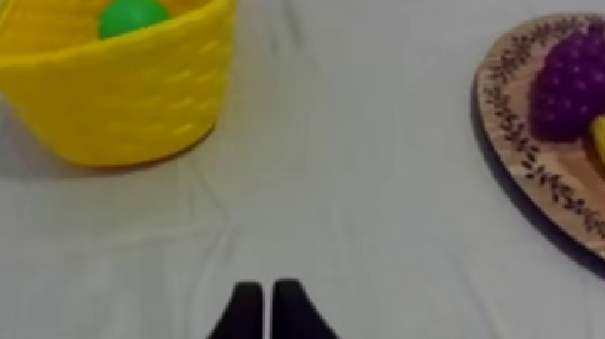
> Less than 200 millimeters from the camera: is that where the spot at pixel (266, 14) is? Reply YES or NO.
NO
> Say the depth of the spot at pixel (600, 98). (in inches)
roughly 14.4 inches
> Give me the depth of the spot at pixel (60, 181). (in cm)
roughly 39.7 centimeters
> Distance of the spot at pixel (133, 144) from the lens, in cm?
roughly 37.9 centimeters
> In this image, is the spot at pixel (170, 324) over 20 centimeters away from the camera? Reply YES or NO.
YES
